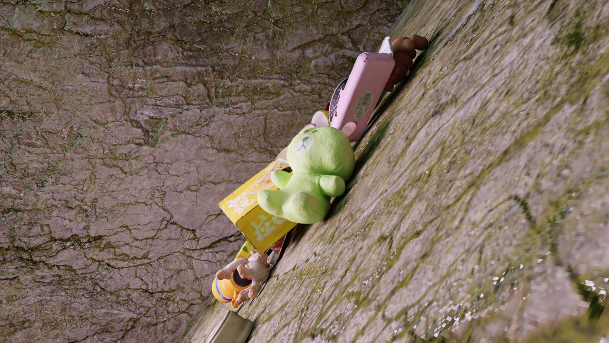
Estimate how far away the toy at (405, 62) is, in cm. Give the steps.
Opposite edges: (424, 36), (384, 90)
Real span across the line of sight ≈ 13.1 cm
Span in pixels = √((424 - 384)² + (90 - 36)²) = 67 px
Focal length ≈ 440 px
Distance = focal length × real span / span in pixels = 440 × 13.1 / 67 = 86.0 cm
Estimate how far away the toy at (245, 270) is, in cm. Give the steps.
Opposite edges: (218, 279), (266, 253)
Real span across the line of sight ≈ 10.6 cm
Span in pixels = √((266 - 218)² + (279 - 253)²) = 55 px
Distance = focal length × real span / span in pixels = 440 × 10.6 / 55 = 84.8 cm
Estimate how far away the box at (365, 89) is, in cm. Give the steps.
Opposite edges: (388, 36), (344, 132)
Real span across the line of sight ≈ 20.6 cm
Span in pixels = √((388 - 344)² + (132 - 36)²) = 106 px
Distance = focal length × real span / span in pixels = 440 × 20.6 / 106 = 85.5 cm
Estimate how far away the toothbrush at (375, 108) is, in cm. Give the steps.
Opposite edges: (386, 91), (352, 145)
Real span across the line of sight ≈ 14.6 cm
Span in pixels = √((386 - 352)² + (145 - 91)²) = 64 px
Distance = focal length × real span / span in pixels = 440 × 14.6 / 64 = 100.4 cm
